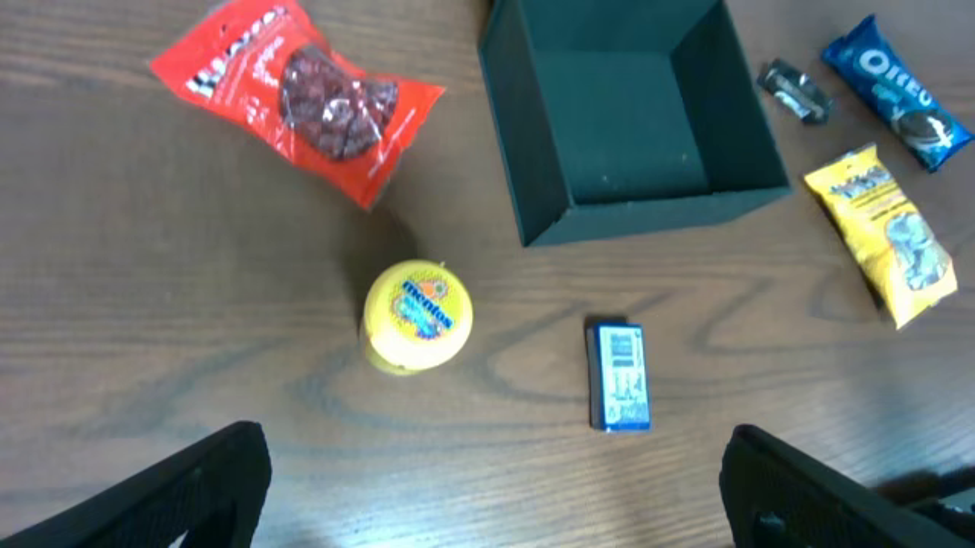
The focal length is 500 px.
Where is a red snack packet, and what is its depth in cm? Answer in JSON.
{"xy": [252, 67], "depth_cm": 32.5}
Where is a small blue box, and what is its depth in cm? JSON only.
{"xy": [614, 340], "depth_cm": 36.1}
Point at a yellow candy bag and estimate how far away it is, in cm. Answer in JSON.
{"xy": [902, 258], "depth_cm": 46.5}
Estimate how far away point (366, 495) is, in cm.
30.8
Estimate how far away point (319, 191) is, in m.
0.348
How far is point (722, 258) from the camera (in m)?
0.439
